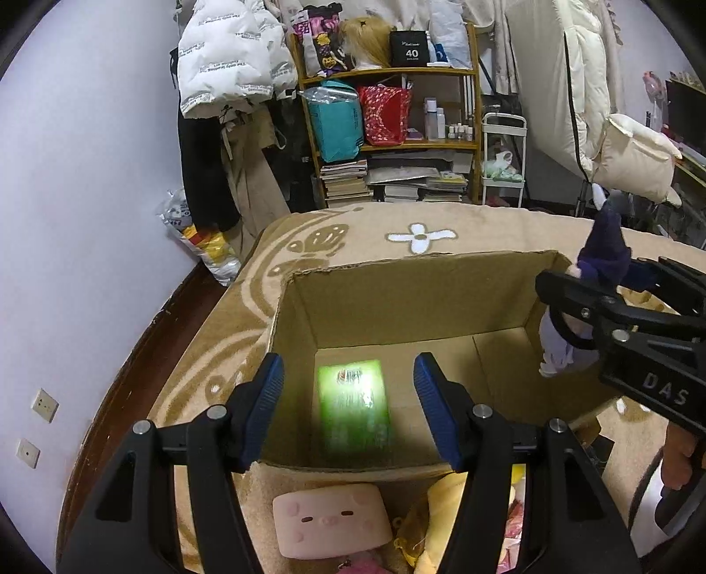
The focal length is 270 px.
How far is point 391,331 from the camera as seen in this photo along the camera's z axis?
10.10 inches

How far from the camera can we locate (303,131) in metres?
1.01

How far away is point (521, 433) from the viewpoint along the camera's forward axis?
0.206ft

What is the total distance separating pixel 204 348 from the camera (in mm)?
319

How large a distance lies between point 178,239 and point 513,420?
124.5cm

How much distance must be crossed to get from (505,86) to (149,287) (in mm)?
1723

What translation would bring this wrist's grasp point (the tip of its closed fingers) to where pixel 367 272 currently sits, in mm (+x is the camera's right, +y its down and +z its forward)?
(14, -47, 75)

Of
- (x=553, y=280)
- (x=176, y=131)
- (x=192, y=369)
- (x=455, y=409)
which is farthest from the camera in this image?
(x=176, y=131)

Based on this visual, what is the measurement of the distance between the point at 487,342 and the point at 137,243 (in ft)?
3.65

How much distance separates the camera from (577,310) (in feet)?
0.30

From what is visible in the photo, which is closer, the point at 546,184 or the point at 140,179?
the point at 140,179

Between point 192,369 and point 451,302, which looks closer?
point 451,302

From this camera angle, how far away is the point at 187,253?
1074 mm

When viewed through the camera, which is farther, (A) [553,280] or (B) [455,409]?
(A) [553,280]

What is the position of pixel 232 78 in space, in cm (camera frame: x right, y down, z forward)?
(-31.7, -57.3, 53.1)

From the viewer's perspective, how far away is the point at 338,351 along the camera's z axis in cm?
27.1

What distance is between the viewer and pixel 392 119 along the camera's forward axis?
887 millimetres

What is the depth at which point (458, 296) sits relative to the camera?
0.736ft

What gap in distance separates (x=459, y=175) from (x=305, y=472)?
1.21 m

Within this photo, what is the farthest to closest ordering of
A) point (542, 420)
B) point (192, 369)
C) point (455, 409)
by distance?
point (192, 369) > point (542, 420) > point (455, 409)

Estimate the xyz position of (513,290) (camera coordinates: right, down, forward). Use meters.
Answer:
(0.153, 0.002, 0.220)

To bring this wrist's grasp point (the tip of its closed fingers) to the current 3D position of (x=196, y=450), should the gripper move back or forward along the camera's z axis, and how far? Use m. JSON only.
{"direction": "back", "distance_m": 0.077}

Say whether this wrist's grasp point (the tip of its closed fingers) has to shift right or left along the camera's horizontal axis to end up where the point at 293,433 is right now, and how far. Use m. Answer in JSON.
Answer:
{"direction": "left", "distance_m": 0.037}

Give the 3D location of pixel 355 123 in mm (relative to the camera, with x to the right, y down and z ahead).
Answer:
(25, -616, 890)

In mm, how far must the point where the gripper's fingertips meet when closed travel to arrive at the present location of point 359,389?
83

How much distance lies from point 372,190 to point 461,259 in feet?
3.21

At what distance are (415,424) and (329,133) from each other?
98.3 centimetres
